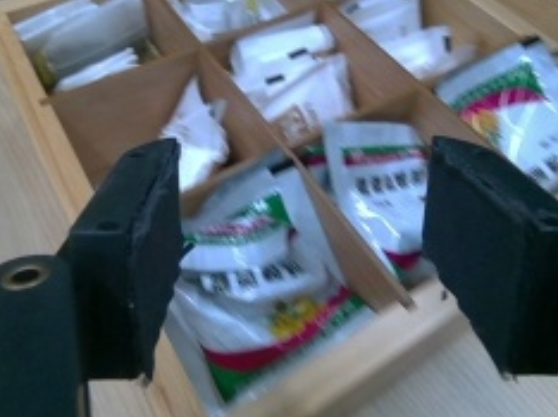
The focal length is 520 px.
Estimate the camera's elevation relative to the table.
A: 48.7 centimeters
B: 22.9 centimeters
B

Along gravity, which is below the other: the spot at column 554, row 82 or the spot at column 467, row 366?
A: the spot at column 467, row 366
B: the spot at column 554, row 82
A

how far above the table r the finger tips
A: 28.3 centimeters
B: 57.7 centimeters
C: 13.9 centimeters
C

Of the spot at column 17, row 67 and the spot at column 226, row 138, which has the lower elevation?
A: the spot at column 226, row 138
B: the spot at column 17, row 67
A

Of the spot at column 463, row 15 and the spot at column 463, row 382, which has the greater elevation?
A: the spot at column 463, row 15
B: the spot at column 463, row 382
A

